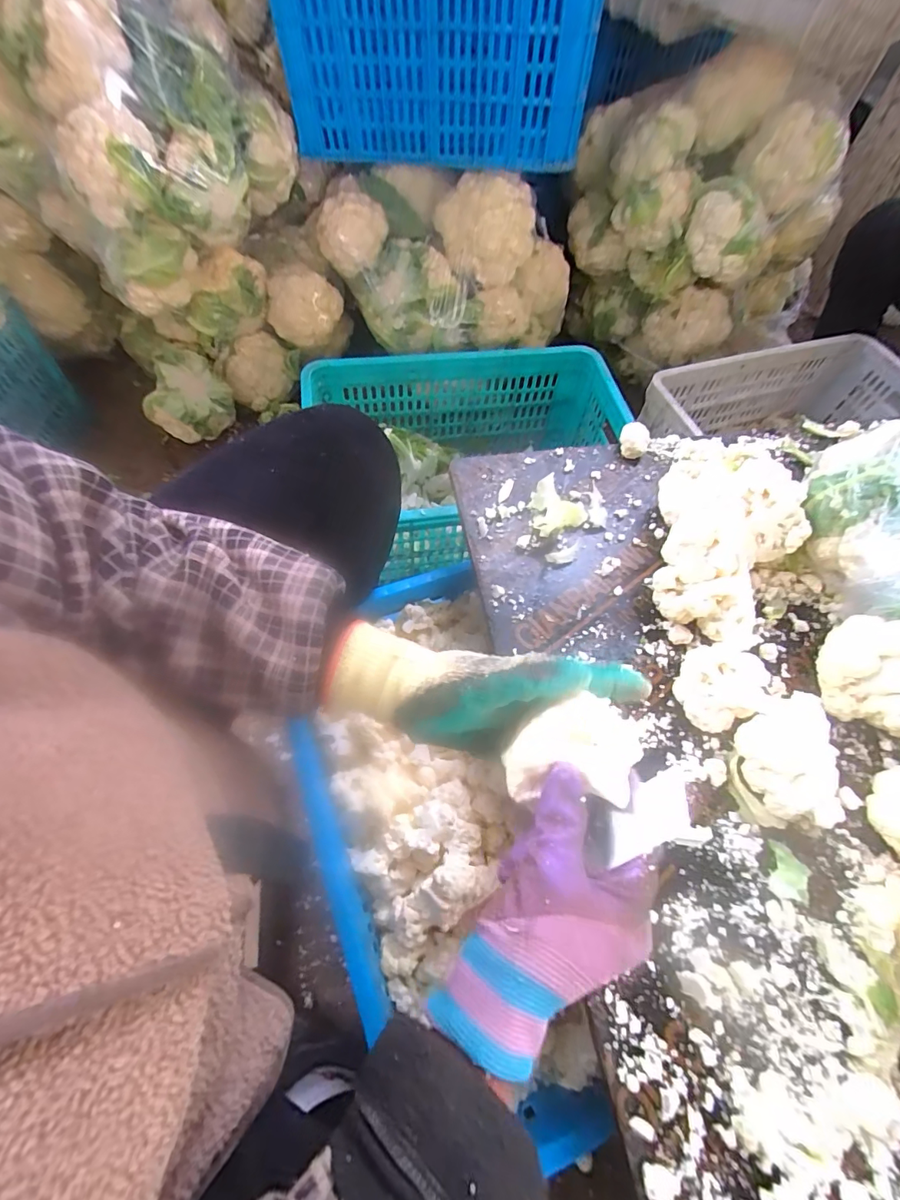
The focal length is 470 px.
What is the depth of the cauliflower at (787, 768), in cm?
39.6
